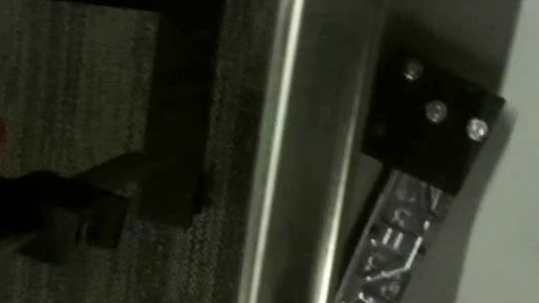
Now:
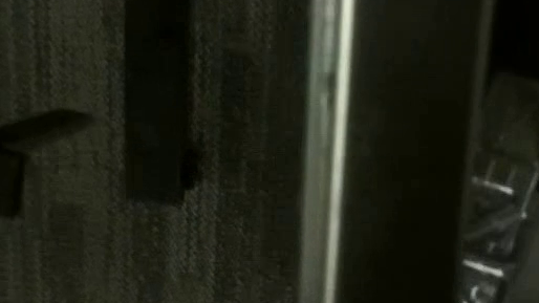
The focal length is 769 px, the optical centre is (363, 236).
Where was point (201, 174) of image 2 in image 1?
[210, 201]
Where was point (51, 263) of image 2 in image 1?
[58, 272]
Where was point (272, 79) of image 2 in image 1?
hidden
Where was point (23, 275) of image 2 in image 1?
[29, 281]
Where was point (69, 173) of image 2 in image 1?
hidden
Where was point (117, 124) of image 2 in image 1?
[136, 147]
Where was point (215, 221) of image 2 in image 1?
[218, 246]
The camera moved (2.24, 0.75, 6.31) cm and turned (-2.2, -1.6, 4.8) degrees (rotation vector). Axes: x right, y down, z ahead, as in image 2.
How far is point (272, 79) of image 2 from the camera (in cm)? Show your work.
Same point in image 1: hidden, so can't triangulate
Estimated depth ~ 93.5 cm
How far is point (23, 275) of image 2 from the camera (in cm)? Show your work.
Same point in image 1: (29, 281)
Lens distortion: small
With the camera's turn undone = (29, 281) rotated by (2.2, 1.6, -4.8) degrees = (59, 278)
Disparity in x = 59 - 23 = 36 px
Pixels from centre = 59 - 363 = -304 px
Depth = (focal length * move right - pixels from centre * move ahead) / disparity = (769 * 2.24 - (-304) * 6.31) / 36 = (1722.56 - (-1918.24)) / 36 = 3640.8 / 36 = 101.1 cm
